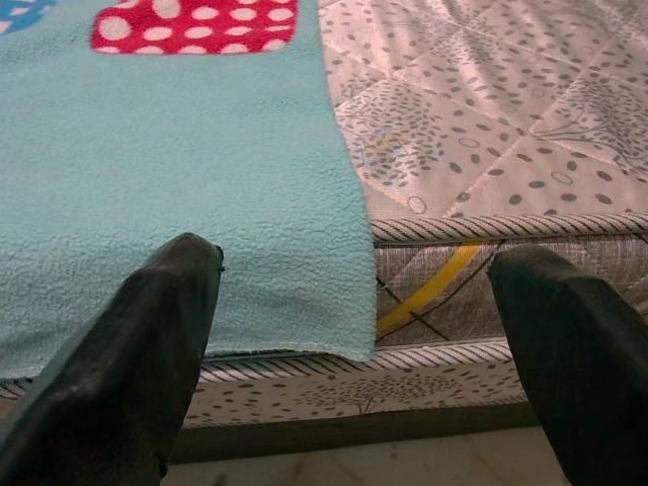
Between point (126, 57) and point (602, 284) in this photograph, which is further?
point (126, 57)

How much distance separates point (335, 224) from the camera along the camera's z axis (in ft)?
0.588

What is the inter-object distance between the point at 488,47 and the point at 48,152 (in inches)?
11.49

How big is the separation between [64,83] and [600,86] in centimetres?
33.6

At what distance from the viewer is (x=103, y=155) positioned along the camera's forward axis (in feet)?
0.650

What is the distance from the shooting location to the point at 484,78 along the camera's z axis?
0.893 ft

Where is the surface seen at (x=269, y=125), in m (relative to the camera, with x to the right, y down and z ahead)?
(-0.029, -0.062, 0.223)

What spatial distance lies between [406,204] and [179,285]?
14.5cm

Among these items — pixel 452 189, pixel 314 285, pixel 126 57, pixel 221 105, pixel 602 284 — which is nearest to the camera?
pixel 602 284

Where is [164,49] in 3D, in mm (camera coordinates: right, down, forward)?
(-103, -124, 266)

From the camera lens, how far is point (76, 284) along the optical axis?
0.164m

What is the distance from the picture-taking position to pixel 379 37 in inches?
11.74

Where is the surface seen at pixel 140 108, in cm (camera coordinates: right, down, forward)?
(-9.9, -7.1, 22.3)

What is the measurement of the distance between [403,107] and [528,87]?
0.093m

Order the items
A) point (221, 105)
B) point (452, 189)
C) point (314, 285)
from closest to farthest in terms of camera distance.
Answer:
point (314, 285) → point (452, 189) → point (221, 105)

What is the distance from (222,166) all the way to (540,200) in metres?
0.158

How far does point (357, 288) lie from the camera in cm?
18.1

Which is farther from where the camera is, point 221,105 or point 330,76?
point 330,76

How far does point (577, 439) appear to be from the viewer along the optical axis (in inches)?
2.70

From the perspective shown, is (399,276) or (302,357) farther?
(302,357)

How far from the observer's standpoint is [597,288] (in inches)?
2.76

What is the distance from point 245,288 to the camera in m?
0.178

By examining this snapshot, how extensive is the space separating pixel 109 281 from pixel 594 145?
26.1 centimetres
